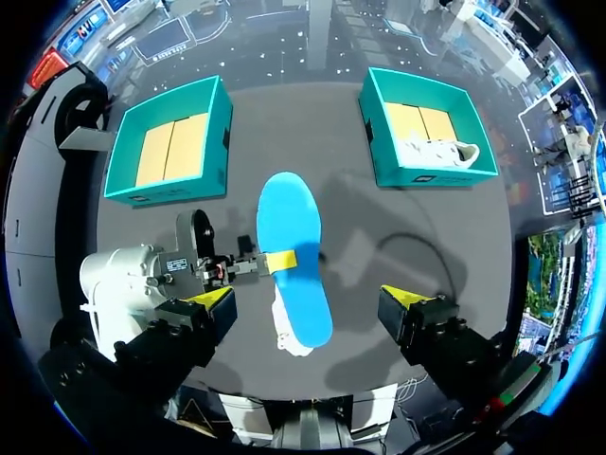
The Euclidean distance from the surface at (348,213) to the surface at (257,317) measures 14 inches.
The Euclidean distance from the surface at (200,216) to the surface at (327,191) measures 13 inches.
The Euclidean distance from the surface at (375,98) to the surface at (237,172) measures 16 inches.
